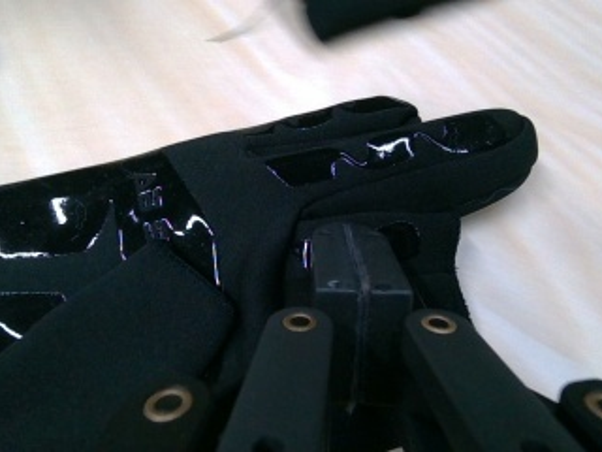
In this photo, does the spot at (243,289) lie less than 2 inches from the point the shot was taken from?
No

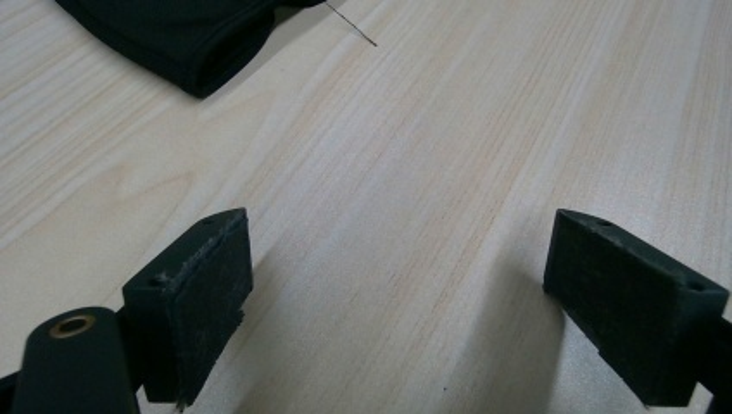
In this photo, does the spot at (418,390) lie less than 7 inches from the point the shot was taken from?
Yes

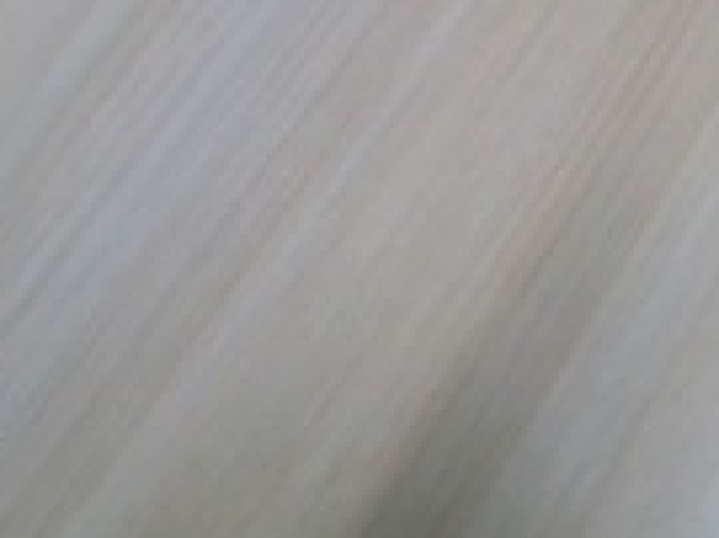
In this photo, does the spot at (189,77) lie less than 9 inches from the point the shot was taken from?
Yes

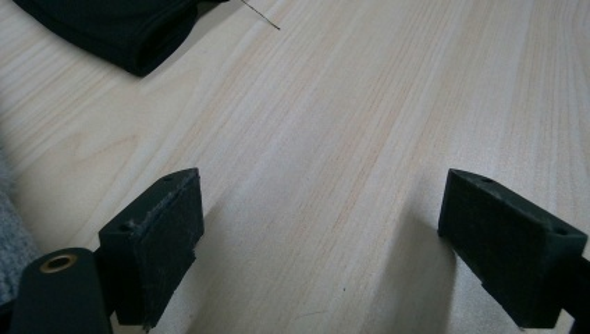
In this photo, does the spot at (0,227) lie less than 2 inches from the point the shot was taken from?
No

